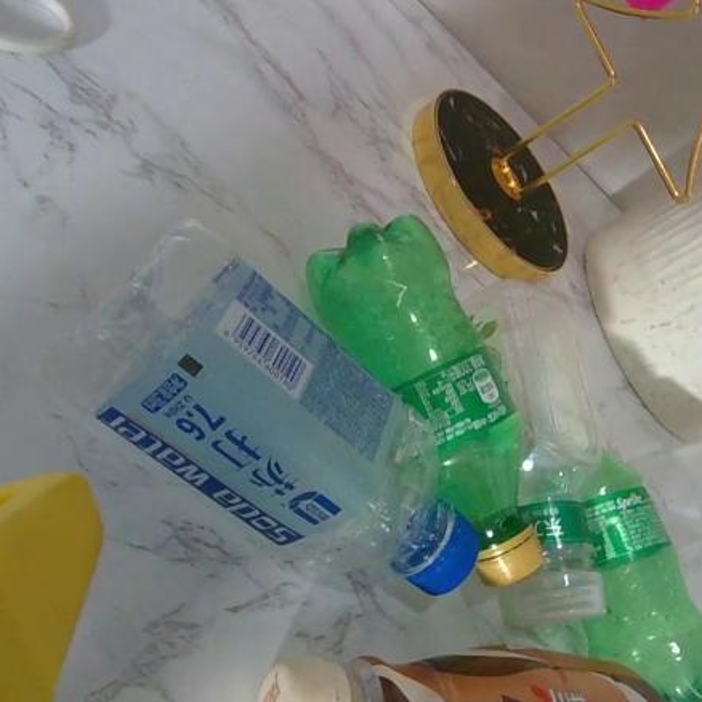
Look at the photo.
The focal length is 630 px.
1. If the blue-label bottle @ (241, 404) should be pushed away from the brown bottle @ (483, 678), do the fingers go on its left or right side in the camera image?
right
2. With zero at the image's left edge, would a horizontal ruler reading at the brown bottle @ (483, 678) exceed one at the blue-label bottle @ (241, 404)?
yes
3. With pixel rows counted downward from the top edge, which has the larger row number, the brown bottle @ (483, 678) or the blue-label bottle @ (241, 404)?
the brown bottle
